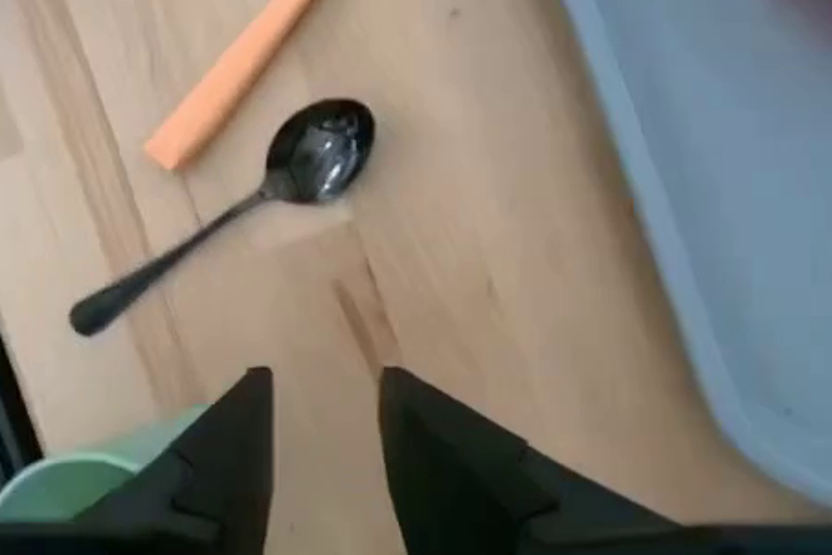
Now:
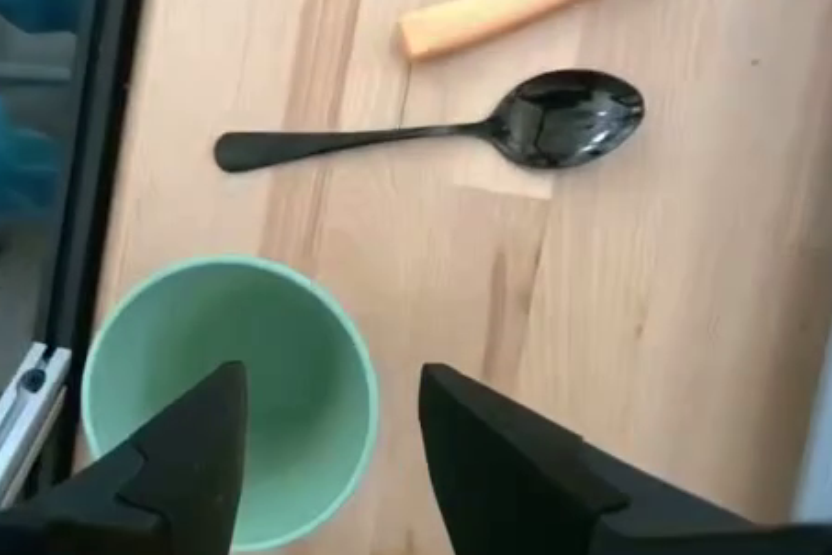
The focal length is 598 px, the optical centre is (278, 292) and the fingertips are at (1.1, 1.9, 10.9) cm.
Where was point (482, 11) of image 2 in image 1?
[210, 99]
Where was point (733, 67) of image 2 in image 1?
[438, 25]
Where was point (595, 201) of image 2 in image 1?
[388, 196]
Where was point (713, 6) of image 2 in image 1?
out of view
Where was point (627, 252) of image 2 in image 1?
[441, 226]
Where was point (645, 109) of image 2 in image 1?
[372, 112]
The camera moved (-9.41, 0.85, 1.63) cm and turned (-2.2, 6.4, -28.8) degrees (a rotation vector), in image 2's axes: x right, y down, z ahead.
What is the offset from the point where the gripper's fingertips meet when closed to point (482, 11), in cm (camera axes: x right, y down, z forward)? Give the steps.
In image 1: (210, 99)
Lens distortion: small
Without the rotation = (210, 99) rotated by (2.2, -6.4, 28.8) degrees = (253, 46)
Parallax in x = 253 - 482 = -229 px
Pixels from centre = 253 - 278 = -25 px
Depth = (focal length · move right - pixels from centre · move ahead) / parallax = (598 · (-9.41) - (-25) · 1.63) / (-229) = (-5627.18 - (-40.75)) / (-229) = -5586.43 / (-229) = 24.4 cm
Right of the camera ≈ 8.4 cm
Down from the camera ≈ -11.6 cm
From the fingertips = (right, down, depth) - fingertips = (8.4, -11.6, 24.4) - (1.1, 1.9, 10.9) = (7.3, -13.5, 13.5) cm
If I closed now, would that point be between the fingertips? no
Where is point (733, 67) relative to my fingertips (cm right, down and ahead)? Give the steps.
In image 1: (438, 25)
Lens distortion: small
Without the rotation = (438, 25) rotated by (2.2, -6.4, 28.8) degrees = (484, 100)
Parallax in x = 484 - 733 = -249 px
Pixels from centre = 484 - 278 = 206 px
Depth = (focal length · move right - pixels from centre · move ahead) / parallax = (598 · (-9.41) - 206 · 1.63) / (-249) = (-5627.18 - 335.78) / (-249) = -5962.96 / (-249) = 23.9 cm
Right of the camera ≈ 18.4 cm
Down from the camera ≈ -9.2 cm
From the fingertips = (right, down, depth) - fingertips = (18.4, -9.2, 23.9) - (1.1, 1.9, 10.9) = (17.3, -11.1, 13.0) cm
If I closed now, would that point be between the fingertips? no
